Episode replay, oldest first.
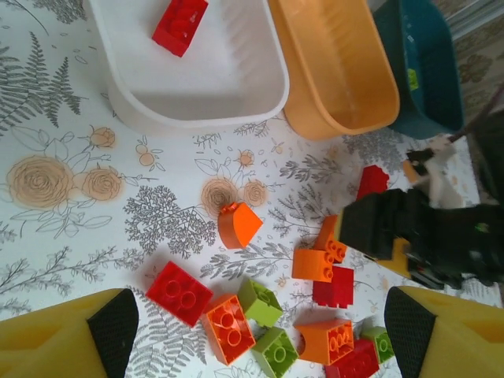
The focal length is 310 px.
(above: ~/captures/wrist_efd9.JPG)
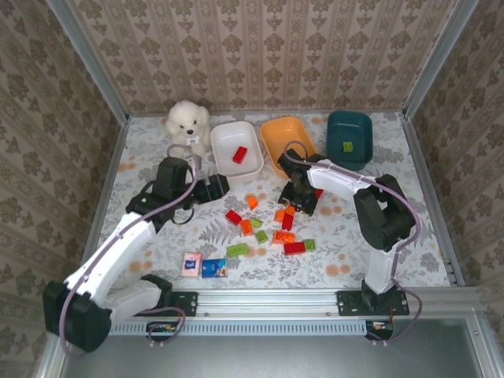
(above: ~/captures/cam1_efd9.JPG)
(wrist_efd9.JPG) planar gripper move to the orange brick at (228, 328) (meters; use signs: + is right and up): (-0.025, -0.150)
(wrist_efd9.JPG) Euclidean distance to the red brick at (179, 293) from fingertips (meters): 0.168
